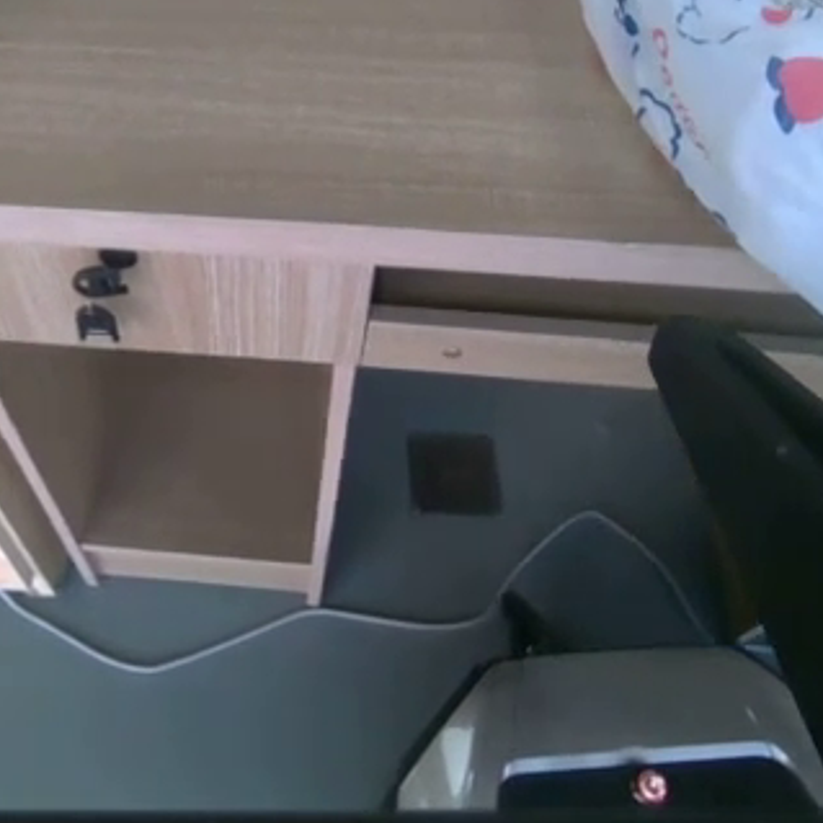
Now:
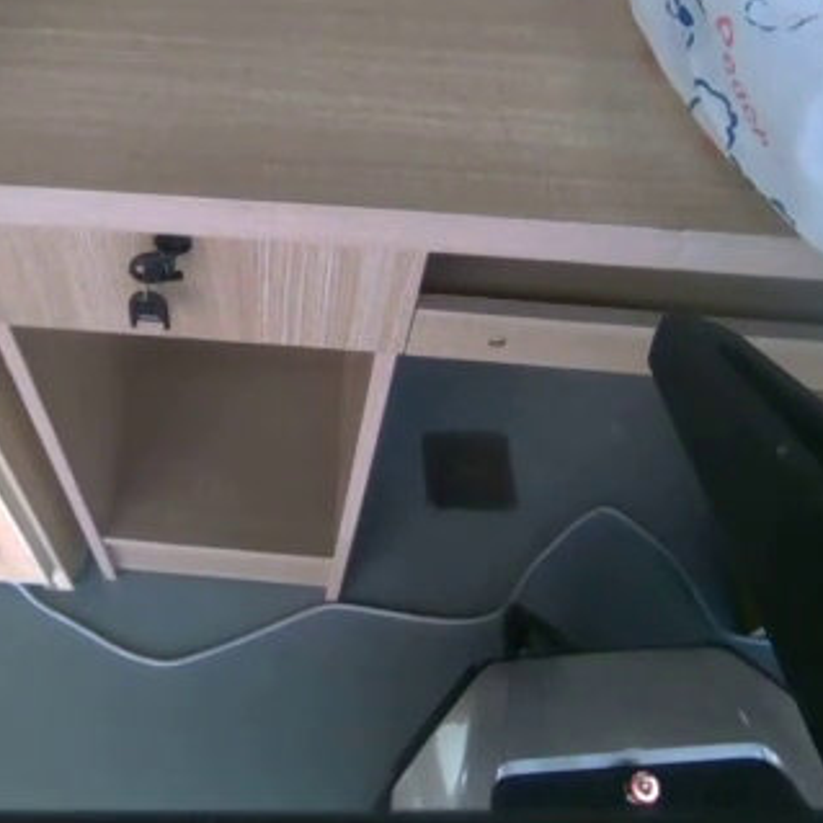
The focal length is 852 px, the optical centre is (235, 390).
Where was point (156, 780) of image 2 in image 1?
[134, 787]
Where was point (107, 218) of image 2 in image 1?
[50, 233]
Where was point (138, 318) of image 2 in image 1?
[86, 332]
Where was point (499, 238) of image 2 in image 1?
[441, 251]
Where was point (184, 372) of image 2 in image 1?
[164, 378]
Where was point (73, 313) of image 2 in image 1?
[26, 326]
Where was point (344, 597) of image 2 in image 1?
[325, 602]
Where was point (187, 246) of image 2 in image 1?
[131, 260]
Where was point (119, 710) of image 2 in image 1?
[99, 717]
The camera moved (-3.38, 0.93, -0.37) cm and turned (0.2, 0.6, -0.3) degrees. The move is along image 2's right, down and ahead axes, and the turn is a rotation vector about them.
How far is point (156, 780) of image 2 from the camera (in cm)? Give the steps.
Match in image 1: (134, 787)
Lens distortion: small
Without the rotation = (134, 787) rotated by (-0.2, -0.6, 0.3) degrees = (123, 791)
Parallax in x = 123 - 156 = -33 px
Pixels from centre = 123 - 235 = -112 px
Depth = (focal length * move right - pixels from centre * move ahead) / parallax = (852 * (-3.38) - (-112) * (-0.37)) / (-33) = (-2879.76 - 41.44) / (-33) = -2921.2 / (-33) = 88.5 cm
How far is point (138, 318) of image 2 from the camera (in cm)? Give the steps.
Match in image 1: (86, 332)
Lens distortion: small
Without the rotation = (86, 332) rotated by (-0.2, -0.6, 0.3) degrees = (77, 334)
Parallax in x = 77 - 138 = -61 px
Pixels from centre = 77 - 235 = -158 px
Depth = (focal length * move right - pixels from centre * move ahead) / parallax = (852 * (-3.38) - (-158) * (-0.37)) / (-61) = (-2879.76 - 58.46) / (-61) = -2938.22 / (-61) = 48.2 cm
